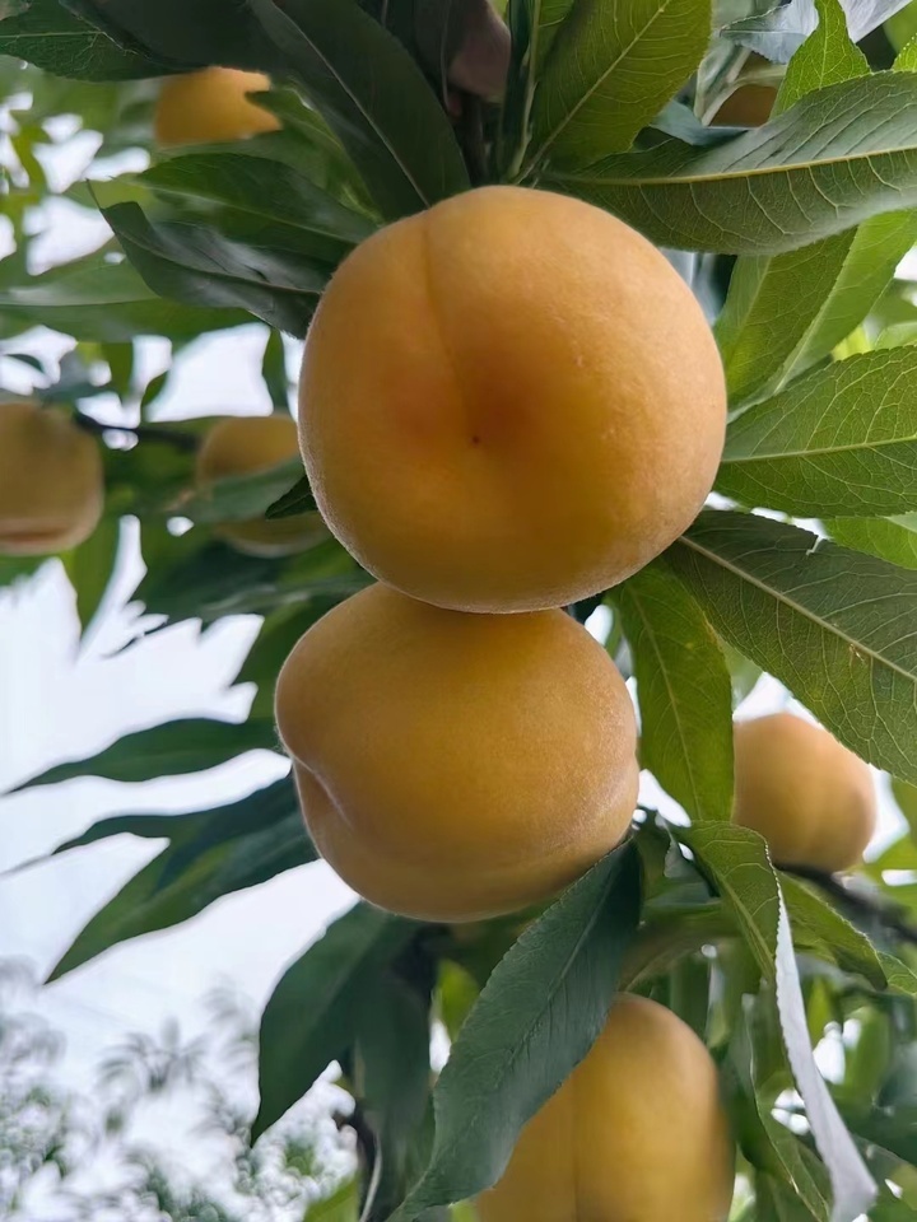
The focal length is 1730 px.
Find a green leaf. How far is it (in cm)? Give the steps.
Location: (191, 864)
Edge pixels: (49, 979), (298, 808)
Size in the image = √((298 - 49)² + (979 - 808)²) = 302 px
Physical size ≈ 7.7 cm
Depth = focal length · physical size / size in the image = 1730 · 7.7 / 302 = 44.1 cm
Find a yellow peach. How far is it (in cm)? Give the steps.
Location: (510, 401)
Edge pixels: (307, 462), (712, 340)
Size in the image = √((712 - 307)² + (462 - 340)²) = 423 px
Physical size ≈ 6.7 cm
Depth = focal length · physical size / size in the image = 1730 · 6.7 / 423 = 27.4 cm
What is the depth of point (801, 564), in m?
0.33
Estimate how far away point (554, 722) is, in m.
0.31
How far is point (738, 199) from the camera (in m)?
0.30
